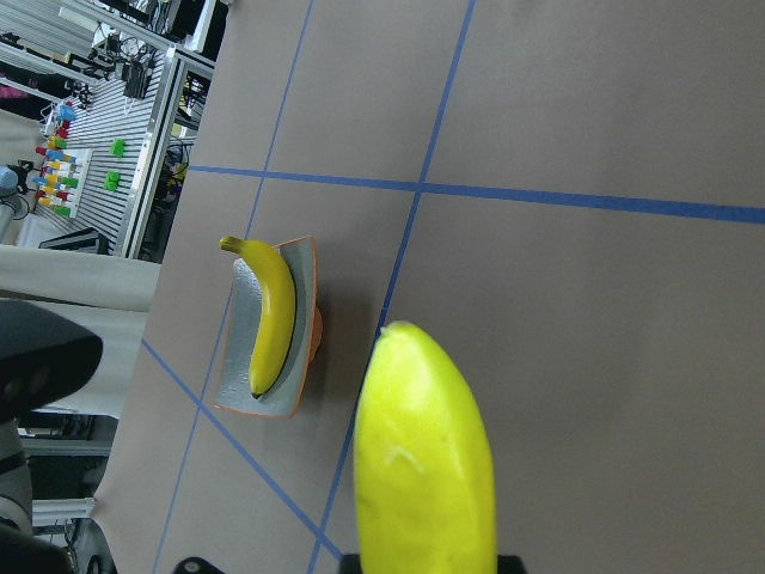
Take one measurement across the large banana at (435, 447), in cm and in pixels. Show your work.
Actual span ≈ 3.4 cm
Endpoints: (354, 451), (488, 446)
Span in pixels = √((488 - 354)² + (451 - 446)²) = 134 px
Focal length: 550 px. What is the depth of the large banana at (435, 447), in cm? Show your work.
Distance from the camera = focal length × actual span / span in pixels = 550 × 3.4 / 134 = 14.0 cm
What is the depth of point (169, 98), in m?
1.728
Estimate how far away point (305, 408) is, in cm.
68.2
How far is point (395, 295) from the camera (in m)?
0.594
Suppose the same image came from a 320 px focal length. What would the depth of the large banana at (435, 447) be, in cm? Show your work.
Distance from the camera = focal length × actual span / span in pixels = 320 × 3.4 / 134 = 8.1 cm
